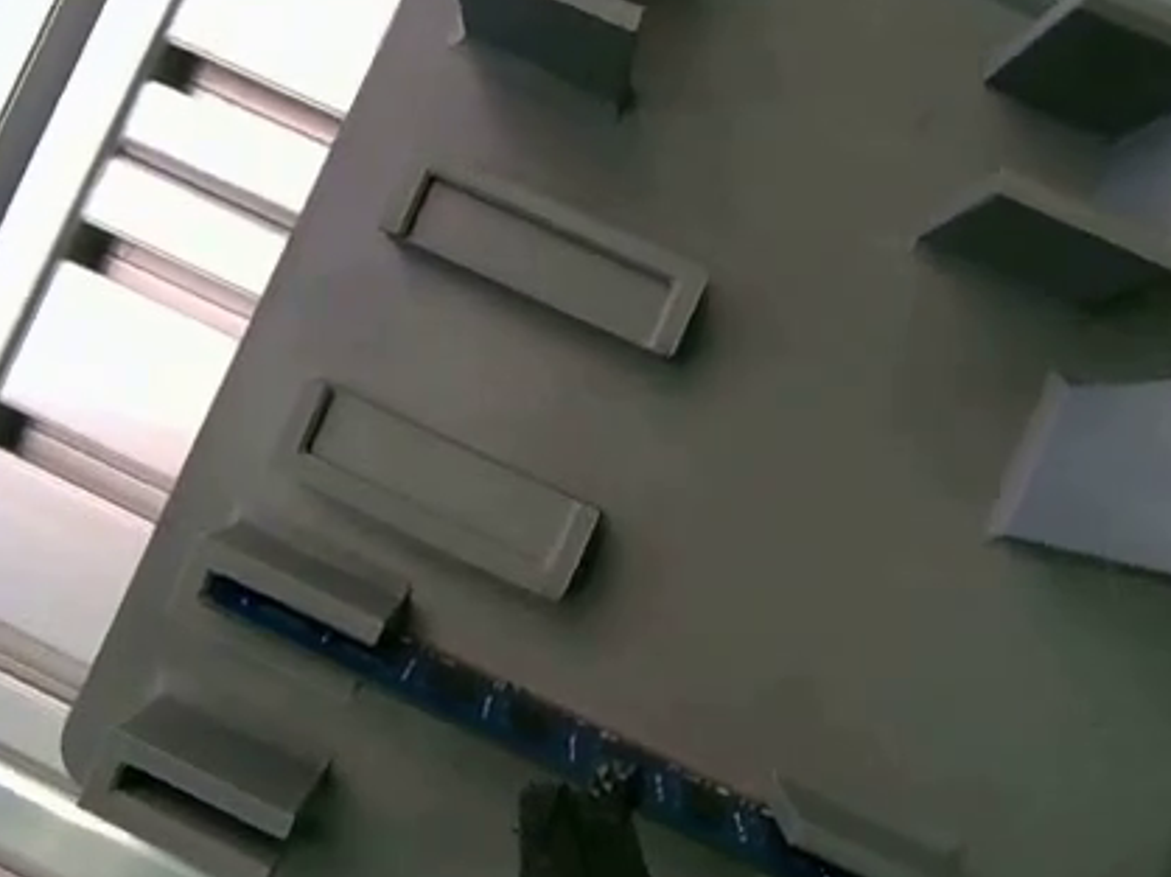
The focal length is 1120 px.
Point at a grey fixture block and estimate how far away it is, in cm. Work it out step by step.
Pixel: (511, 236)
Endpoints: (408, 191), (693, 315)
Span in pixels = √((693 - 408)² + (315 - 191)²) = 311 px
True span ≈ 5.6 cm
Distance from the camera = focal length × true span / span in pixels = 1120 × 5.6 / 311 = 20.2 cm
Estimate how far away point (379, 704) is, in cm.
20.9
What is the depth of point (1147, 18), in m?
0.169
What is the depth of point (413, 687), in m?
0.185
